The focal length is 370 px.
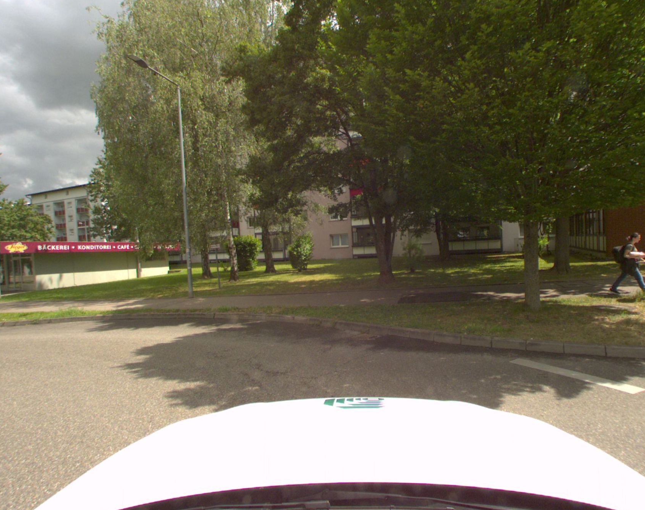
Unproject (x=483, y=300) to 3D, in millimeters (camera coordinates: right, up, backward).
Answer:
(4140, -1147, -9213)

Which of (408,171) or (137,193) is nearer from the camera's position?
(408,171)

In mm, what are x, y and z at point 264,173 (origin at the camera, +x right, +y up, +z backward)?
(-1931, 2748, -12825)

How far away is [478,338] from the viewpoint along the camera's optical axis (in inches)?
234

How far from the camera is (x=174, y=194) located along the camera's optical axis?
16.7m

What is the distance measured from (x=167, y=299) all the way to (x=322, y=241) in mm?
24685

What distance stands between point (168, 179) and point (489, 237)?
23.9m

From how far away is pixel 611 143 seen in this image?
510 cm

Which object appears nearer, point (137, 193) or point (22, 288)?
point (137, 193)

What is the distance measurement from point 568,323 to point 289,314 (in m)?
6.18

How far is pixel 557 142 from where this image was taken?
4.92 meters

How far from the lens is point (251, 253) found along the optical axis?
30434 mm

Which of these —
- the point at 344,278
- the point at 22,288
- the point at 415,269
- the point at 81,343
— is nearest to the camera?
the point at 81,343

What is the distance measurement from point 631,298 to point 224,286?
16.4 m

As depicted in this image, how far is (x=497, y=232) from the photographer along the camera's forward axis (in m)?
32.0

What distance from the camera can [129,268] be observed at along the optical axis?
109 ft

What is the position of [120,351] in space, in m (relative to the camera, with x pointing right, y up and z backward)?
(-3.77, -1.80, -7.27)

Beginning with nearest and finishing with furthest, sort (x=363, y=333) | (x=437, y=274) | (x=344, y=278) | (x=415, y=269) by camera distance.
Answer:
(x=363, y=333) → (x=437, y=274) → (x=344, y=278) → (x=415, y=269)

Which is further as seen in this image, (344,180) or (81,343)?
(344,180)

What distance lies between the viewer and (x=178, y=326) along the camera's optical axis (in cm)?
997

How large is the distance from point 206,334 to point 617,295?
9671 millimetres

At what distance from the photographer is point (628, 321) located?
6.02 meters

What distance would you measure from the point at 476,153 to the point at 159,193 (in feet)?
52.1
